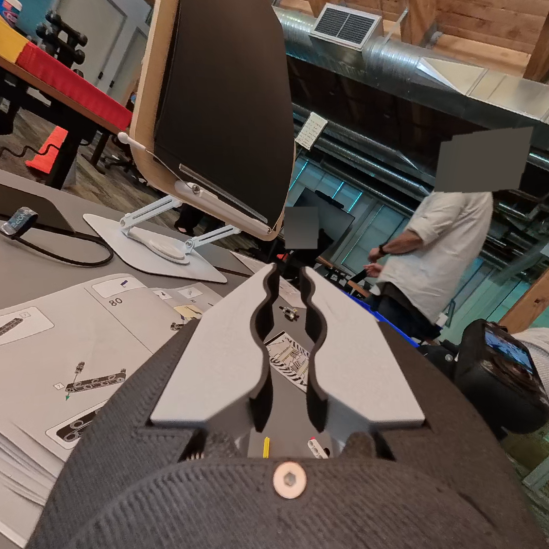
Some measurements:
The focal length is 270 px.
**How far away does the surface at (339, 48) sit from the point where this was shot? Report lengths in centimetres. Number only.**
292.7

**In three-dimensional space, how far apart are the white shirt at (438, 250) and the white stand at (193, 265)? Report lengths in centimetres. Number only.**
136.3

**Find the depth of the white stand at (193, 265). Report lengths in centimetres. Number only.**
54.7

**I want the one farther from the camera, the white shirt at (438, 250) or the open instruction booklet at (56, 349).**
white shirt

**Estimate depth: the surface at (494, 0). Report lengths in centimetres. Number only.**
245.9

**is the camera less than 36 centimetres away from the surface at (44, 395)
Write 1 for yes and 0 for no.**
1

